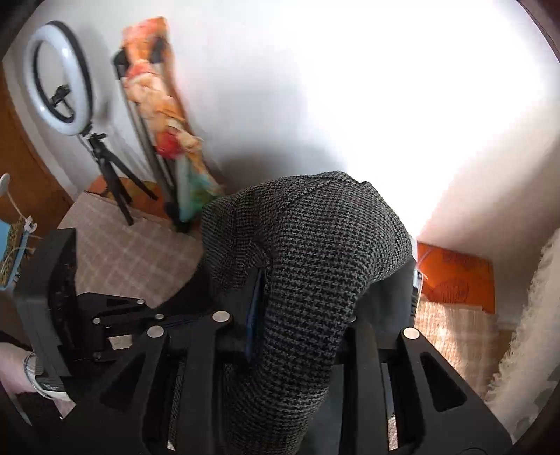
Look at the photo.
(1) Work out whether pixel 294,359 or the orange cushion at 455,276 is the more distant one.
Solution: the orange cushion at 455,276
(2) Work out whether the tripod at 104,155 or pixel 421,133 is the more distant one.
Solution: the tripod at 104,155
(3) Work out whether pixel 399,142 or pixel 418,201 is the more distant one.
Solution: pixel 418,201
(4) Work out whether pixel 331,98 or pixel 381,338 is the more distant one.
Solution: pixel 331,98
